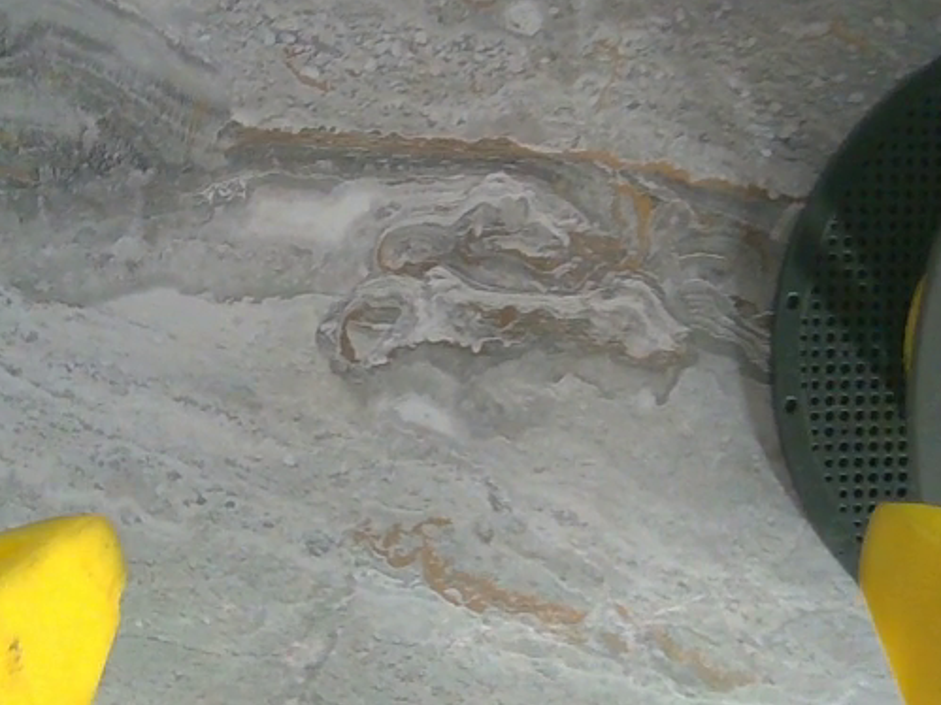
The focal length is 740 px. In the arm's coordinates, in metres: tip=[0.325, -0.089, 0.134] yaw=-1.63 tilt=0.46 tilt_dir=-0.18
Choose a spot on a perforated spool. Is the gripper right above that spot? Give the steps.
Perforated spool: pixel (864, 232)
Going straight down, the gripper lands at: (462, 398)
Gap right in the picture ≈ 0.115 m
Gap up in the picture ≈ 0.047 m
Picture right, in the arm's axes = (cos(yaw), sin(yaw)) = (cos(-1.63), sin(-1.63)) = (-0.059, -0.998)
Picture up, in the arm's axes = (-sin(yaw), cos(yaw)) = (0.998, -0.059)
Move = gap right × picture right + gap up × picture up = 0.115 × (-0.059, -0.998) + 0.047 × (0.998, -0.059) = (0.040, -0.118) m
Target = tip + move = (0.325, -0.089) + (0.040, -0.118) = (0.365, -0.207) m
Length of the move = √(0.040² + (-0.118)²) = 0.125 m
Lined up (within 0.02 m)? 0.125 ≥ 0.02, so no
